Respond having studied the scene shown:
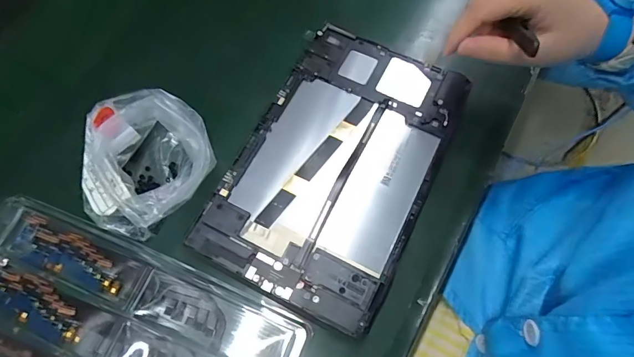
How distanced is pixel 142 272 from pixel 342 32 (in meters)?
0.275

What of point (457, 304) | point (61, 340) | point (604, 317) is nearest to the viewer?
point (604, 317)

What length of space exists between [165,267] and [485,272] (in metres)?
0.331

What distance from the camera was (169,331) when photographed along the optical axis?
0.298 metres

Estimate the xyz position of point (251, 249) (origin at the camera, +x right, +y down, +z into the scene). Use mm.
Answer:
(-50, 54, 298)

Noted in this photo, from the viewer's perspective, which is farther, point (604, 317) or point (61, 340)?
point (61, 340)

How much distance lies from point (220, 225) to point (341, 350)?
132 millimetres

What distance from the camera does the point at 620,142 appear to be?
1042mm

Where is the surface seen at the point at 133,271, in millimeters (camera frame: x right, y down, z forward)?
(-148, 75, 315)

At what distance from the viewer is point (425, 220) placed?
0.344 metres

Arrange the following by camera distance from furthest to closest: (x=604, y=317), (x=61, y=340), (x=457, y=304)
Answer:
(x=457, y=304) > (x=61, y=340) > (x=604, y=317)

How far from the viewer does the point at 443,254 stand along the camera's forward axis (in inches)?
13.03

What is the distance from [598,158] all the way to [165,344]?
3.944 feet

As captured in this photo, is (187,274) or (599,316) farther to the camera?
(187,274)

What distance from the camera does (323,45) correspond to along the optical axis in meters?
0.368

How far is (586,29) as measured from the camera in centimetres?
27.1

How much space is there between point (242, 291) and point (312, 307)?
0.061 meters

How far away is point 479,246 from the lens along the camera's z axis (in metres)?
0.453

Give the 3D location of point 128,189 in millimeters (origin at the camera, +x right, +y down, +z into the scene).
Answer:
(-146, 9, 304)

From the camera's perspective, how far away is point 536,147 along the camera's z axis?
1125 millimetres

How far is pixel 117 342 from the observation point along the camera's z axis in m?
0.296

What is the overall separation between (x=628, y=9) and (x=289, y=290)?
0.310m
